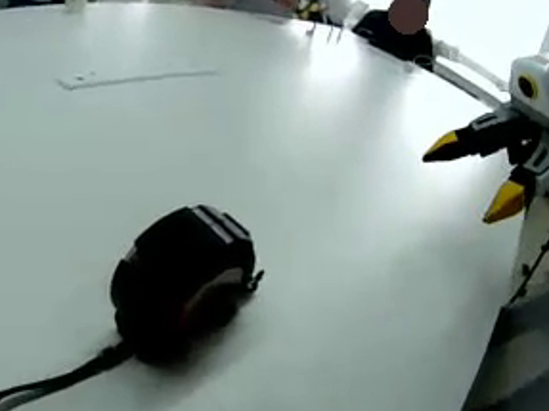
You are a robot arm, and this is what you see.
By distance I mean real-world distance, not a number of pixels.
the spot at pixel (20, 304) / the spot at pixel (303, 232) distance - 0.275 m
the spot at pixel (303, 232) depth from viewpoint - 0.415 m
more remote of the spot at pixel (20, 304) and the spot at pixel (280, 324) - the spot at pixel (280, 324)
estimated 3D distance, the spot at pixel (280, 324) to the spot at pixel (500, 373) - 0.249 m
